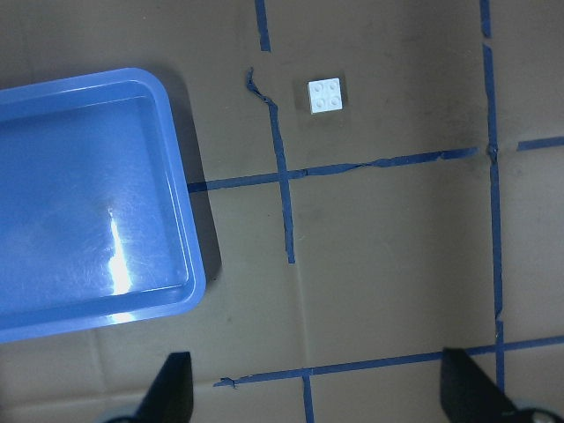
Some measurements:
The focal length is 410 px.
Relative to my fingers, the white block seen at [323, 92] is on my right.
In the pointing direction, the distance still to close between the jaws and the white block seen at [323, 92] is 0.282 meters.
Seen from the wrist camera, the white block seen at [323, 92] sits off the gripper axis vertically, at 0.158 meters up.
